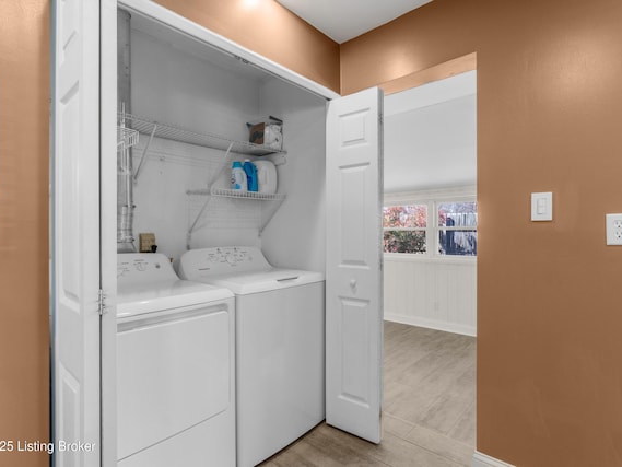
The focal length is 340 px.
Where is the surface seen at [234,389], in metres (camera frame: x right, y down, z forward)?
(-0.40, 0.82, 1.81)

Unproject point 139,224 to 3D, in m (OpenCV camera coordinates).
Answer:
(-1.06, -0.05, 2.17)

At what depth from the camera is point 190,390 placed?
5.27 feet

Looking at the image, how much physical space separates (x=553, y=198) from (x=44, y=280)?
2.16m

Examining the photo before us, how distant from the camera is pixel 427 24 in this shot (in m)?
1.97

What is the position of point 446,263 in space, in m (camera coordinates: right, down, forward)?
(1.81, 0.39, 4.49)

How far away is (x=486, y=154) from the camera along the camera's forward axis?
5.79 ft

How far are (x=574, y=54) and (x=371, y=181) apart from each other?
3.68 feet

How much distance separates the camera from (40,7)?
51.2 inches

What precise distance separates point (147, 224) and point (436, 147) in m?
3.06

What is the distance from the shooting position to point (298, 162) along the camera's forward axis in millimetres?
2581

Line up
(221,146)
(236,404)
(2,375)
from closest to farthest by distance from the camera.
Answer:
(2,375) → (236,404) → (221,146)

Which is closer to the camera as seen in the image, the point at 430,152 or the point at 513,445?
the point at 513,445

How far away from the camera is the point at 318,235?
2.44 m

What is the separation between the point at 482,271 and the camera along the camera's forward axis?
1.77m

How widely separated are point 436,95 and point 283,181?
1.62 m

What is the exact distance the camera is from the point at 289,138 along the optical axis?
263 centimetres

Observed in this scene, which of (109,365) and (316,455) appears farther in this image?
(316,455)

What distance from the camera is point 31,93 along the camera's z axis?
1285 millimetres

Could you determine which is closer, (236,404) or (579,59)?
(579,59)

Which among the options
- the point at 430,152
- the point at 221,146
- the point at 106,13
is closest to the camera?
the point at 106,13

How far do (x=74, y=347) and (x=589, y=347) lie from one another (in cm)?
197

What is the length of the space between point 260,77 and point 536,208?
2211 millimetres
